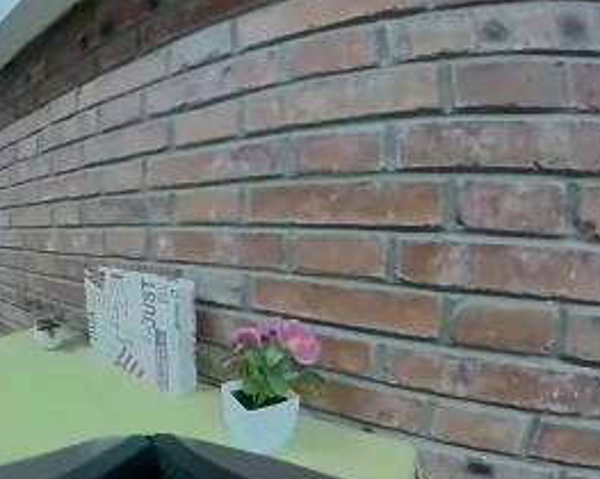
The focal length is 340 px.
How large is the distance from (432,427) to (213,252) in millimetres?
359

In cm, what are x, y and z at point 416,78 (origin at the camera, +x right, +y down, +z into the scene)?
(13.2, -16.9, 37.9)

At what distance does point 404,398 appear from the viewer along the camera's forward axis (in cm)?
40.4

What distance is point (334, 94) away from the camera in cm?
41.0

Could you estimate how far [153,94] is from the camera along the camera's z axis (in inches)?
19.58

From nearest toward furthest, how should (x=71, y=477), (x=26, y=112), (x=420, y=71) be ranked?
(x=71, y=477), (x=420, y=71), (x=26, y=112)

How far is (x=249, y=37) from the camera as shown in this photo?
0.437 metres

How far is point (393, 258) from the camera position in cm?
40.3

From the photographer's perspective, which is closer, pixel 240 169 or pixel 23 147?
pixel 240 169

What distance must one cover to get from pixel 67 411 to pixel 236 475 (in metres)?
0.440

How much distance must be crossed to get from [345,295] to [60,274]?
1.997ft

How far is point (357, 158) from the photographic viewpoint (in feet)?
1.338

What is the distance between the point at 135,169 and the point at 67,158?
0.215m

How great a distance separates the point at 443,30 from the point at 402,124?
11.2 centimetres

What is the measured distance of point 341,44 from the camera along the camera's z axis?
1.317 ft

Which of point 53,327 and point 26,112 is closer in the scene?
point 53,327

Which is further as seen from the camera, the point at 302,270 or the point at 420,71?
the point at 302,270

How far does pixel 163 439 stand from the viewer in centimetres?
8.9

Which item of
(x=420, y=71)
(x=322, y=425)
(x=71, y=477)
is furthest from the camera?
(x=322, y=425)

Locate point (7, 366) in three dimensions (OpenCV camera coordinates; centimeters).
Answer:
(-51.0, 23.1, 44.1)

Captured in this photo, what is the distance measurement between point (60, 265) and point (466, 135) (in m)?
0.752

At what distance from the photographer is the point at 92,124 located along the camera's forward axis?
555 mm

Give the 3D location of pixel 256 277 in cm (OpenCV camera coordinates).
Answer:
(-5.6, 5.0, 46.2)
